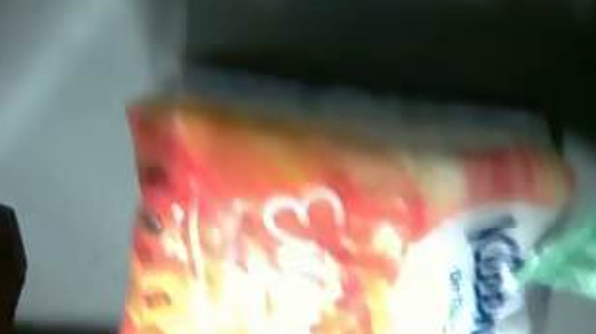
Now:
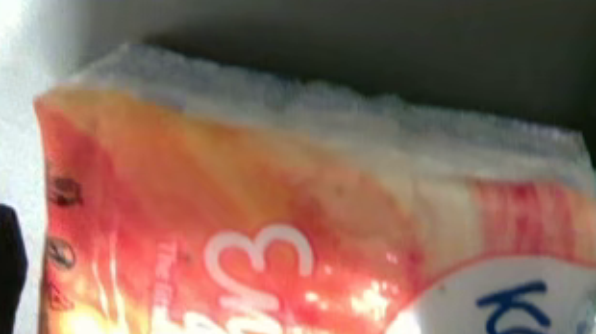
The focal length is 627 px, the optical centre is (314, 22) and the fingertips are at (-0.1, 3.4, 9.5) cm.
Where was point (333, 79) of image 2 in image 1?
[349, 83]
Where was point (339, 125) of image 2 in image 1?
[356, 116]
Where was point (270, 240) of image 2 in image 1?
[311, 201]
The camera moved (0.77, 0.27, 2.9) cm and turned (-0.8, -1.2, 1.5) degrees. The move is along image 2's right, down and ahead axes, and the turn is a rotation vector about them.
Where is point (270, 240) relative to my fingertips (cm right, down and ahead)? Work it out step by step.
Same point in image 1: (311, 201)
Lens distortion: small
With the camera's turn undone = (311, 201) rotated by (0.8, 1.2, -1.5) degrees = (329, 191)
Disparity in x = 329 - 270 = 59 px
Pixels from centre = 329 - 314 = 15 px
Depth = (focal length × move right - pixels from centre × move ahead) / disparity = (627 × 0.77 - 15 × 2.9) / 59 = (482.79 - 43.5) / 59 = 439.29 / 59 = 7.4 cm
Right of the camera = (x - centre x) × depth / focal length = (270 - 314) × 7.4 / 627 = -0.5 cm
Down from the camera = (y - centre y) × depth / focal length = (240 - 22) × 7.4 / 627 = 2.6 cm
From the fingertips = (right, down, depth) - fingertips = (-0.5, 2.6, 7.4) - (-0.1, 3.4, 9.5) = (-0.4, -0.8, -2.1) cm
Between the fingers? maybe
